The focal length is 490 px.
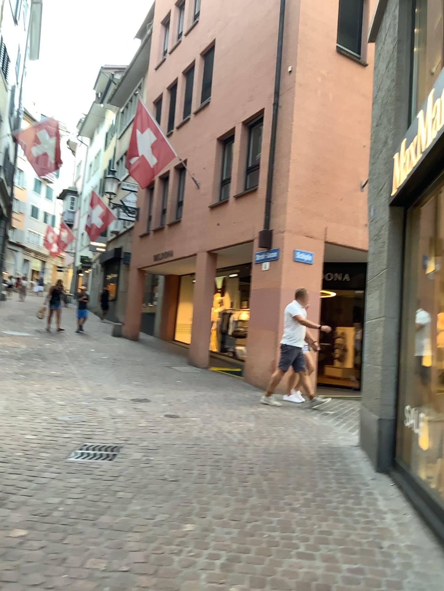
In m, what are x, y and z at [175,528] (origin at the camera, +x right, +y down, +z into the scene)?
(-0.26, 1.39, 2.85)

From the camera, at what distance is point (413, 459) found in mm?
3975

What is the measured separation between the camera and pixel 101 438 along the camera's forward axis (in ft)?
14.9

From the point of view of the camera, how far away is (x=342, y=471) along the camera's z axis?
413cm

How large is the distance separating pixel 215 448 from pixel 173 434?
0.54 m

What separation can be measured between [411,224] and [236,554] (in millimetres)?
3212

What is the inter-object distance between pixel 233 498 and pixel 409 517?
114 cm

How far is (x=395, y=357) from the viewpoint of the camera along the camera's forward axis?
4418mm

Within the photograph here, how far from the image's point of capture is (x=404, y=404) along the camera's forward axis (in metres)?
4.32

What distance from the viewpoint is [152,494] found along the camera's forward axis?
334 centimetres

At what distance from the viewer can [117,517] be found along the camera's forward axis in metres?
2.95

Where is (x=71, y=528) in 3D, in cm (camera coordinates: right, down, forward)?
(-84, 135, 278)

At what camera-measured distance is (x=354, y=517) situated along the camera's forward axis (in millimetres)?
3162

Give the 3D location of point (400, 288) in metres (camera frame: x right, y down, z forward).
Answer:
(1.61, 0.00, 4.43)

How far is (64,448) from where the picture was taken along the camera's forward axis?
422cm
